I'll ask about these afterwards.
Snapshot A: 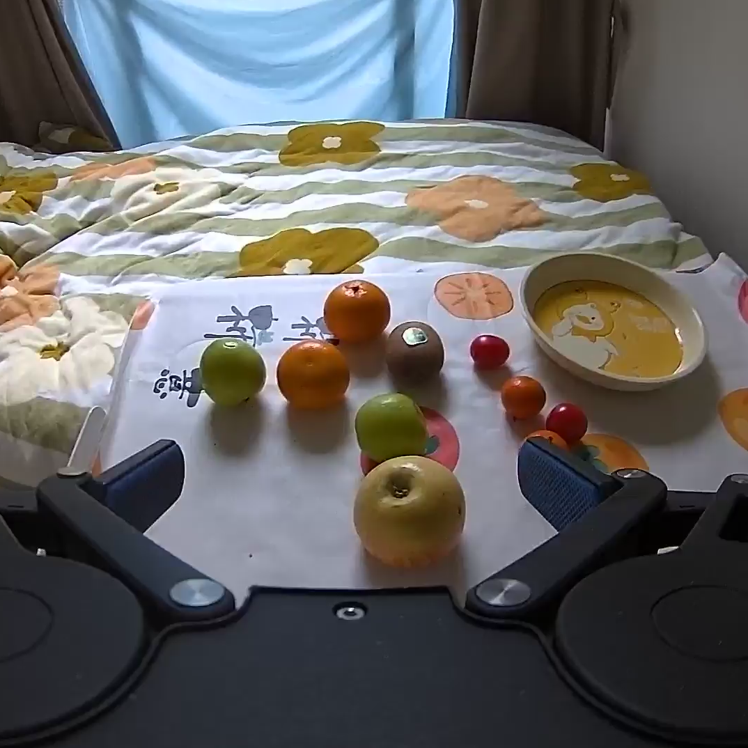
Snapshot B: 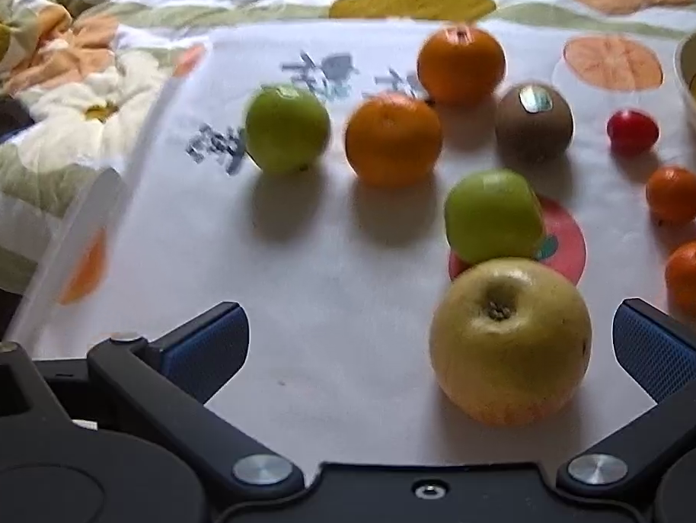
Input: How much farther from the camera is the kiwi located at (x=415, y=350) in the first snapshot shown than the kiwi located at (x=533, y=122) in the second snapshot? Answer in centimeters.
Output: 8.8 centimetres
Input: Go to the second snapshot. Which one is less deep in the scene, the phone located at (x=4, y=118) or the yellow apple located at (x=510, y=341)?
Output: The yellow apple
